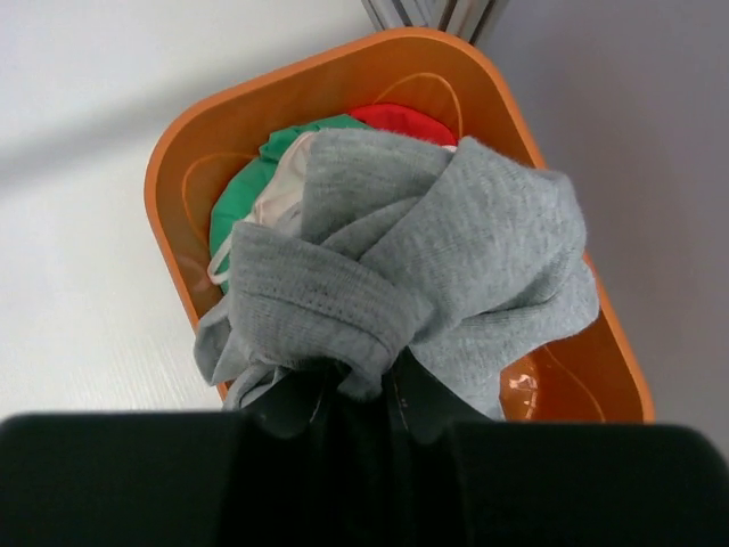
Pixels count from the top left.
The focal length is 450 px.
Depth to the orange basket at pixel 171,171, please. Answer in inches. Tell me briefly.
Around 12.7 inches.
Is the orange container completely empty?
No, there is fabric inside it.
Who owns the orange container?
Can't tell from the photo.
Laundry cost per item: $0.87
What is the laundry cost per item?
The laundry cost is $0.87 per item.
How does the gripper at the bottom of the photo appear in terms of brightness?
It appears very dark, almost black, with little detail visible.
